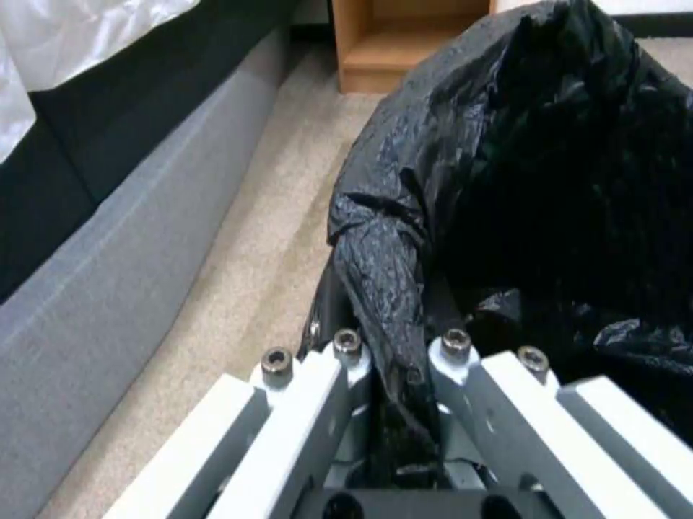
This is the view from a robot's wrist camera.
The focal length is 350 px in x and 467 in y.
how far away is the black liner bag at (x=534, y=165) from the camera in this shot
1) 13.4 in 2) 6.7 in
2
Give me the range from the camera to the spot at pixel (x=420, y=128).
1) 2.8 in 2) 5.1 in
2
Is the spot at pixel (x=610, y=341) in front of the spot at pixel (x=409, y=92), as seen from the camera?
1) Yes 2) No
2
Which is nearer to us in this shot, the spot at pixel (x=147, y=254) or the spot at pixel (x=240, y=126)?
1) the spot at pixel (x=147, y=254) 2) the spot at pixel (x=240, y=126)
1
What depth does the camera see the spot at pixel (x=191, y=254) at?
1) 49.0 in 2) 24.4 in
2
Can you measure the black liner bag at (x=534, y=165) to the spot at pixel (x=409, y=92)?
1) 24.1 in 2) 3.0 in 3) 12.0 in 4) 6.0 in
2
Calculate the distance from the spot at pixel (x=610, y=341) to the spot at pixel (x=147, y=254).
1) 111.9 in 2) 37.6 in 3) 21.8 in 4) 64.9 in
3
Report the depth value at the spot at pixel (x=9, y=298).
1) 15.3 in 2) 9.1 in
1
